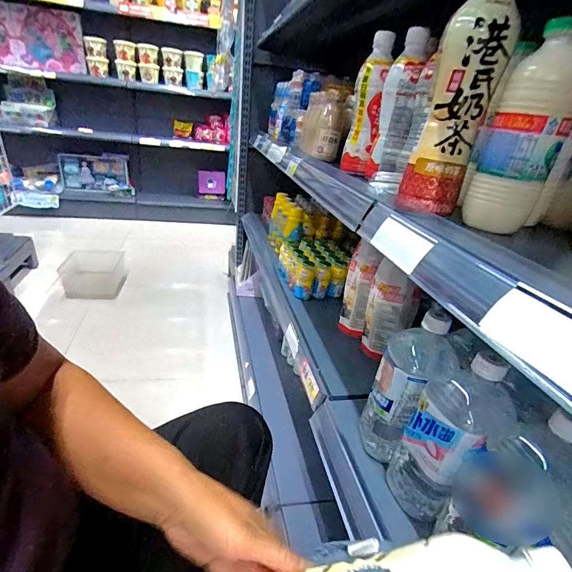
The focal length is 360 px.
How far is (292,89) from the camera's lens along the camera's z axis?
1133mm

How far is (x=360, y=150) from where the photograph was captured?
0.653 meters

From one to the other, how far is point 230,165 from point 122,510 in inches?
62.29

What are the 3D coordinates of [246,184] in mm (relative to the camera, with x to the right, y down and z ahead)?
(-178, -434, 1622)

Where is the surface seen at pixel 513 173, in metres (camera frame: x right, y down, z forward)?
(0.210, -0.102, 0.354)

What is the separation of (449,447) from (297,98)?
1.053 meters

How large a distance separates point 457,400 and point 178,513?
1.002ft

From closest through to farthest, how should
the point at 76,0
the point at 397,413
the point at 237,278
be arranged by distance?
1. the point at 397,413
2. the point at 237,278
3. the point at 76,0

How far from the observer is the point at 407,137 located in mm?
586

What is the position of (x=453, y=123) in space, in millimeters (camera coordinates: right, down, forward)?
(159, -153, 370)

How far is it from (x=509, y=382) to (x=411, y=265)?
0.150 meters

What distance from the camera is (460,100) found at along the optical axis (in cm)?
36.4

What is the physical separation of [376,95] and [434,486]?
22.92 inches

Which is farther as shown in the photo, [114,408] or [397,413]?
[397,413]

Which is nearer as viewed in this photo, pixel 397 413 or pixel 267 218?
pixel 397 413

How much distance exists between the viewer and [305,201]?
1.211 metres

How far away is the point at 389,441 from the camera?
50.0 centimetres

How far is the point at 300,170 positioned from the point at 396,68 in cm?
28.5

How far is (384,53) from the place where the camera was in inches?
23.90

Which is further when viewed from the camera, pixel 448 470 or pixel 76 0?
pixel 76 0

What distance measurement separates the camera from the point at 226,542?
0.265 meters

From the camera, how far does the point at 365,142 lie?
0.656m

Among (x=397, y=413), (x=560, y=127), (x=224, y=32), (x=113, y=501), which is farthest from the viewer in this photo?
(x=224, y=32)
